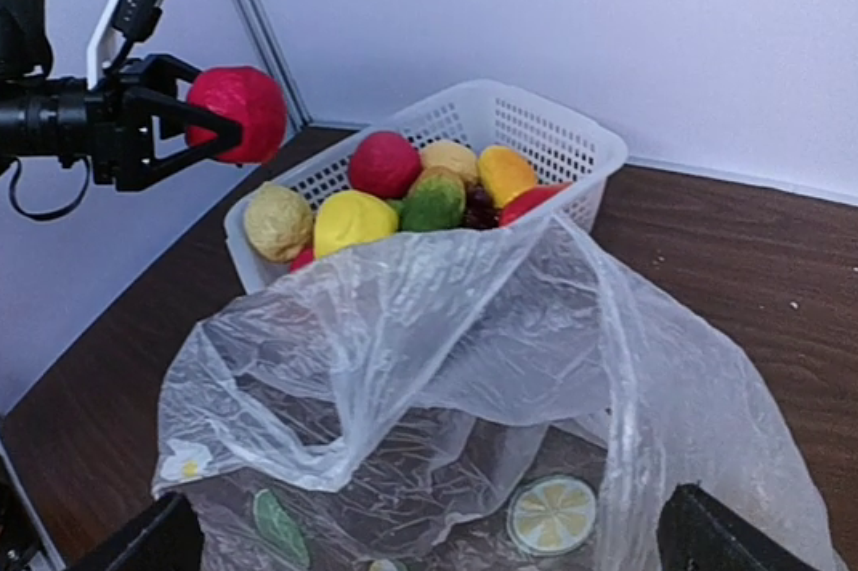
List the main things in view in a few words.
White basket, fruit-like objects, translucent plastic bag, black robot gripper, dark wooden surface
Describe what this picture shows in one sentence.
A white plastic basket of colourful fruit-like objects sits on a dark wooden surface behind an open translucent plastic bag, while a black robot gripper at the upper left holds a round red object.
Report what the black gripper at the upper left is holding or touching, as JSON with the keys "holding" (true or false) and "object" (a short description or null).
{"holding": true, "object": "round red fruit-like object"}
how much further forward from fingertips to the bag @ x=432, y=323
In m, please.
0.106m
